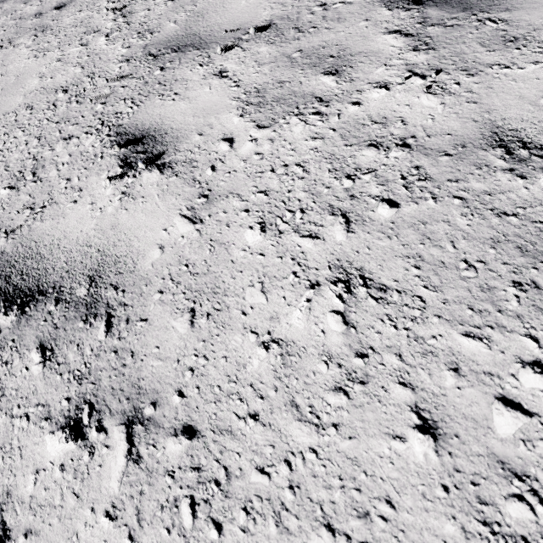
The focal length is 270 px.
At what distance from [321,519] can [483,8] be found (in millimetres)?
2422

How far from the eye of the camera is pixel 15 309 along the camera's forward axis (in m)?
1.32

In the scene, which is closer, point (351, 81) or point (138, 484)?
point (138, 484)

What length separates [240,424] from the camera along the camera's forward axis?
870mm

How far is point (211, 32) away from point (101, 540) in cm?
301

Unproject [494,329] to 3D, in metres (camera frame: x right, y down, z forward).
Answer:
(0.67, 0.17, 0.82)

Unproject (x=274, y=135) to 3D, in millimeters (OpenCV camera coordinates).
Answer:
(16, -724, 1443)

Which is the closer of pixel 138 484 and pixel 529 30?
pixel 138 484

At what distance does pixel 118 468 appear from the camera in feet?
2.95

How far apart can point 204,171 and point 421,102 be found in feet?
3.61

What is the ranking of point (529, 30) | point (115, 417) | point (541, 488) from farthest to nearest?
point (529, 30), point (115, 417), point (541, 488)

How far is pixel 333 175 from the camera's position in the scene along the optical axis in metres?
1.23

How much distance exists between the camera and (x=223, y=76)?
5.98 feet

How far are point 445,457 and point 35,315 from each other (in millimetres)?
1687

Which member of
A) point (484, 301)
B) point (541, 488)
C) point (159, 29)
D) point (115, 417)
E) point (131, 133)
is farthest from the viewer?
point (159, 29)

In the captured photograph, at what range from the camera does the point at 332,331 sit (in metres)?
0.92

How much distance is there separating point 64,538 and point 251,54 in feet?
8.43

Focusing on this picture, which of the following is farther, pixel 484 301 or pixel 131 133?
pixel 131 133

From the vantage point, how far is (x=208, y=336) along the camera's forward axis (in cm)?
102

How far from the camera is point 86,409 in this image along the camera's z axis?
1010 mm

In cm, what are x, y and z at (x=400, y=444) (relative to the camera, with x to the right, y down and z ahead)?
(36, 48, 76)

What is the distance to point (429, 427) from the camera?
0.76 m

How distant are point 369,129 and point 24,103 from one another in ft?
9.97
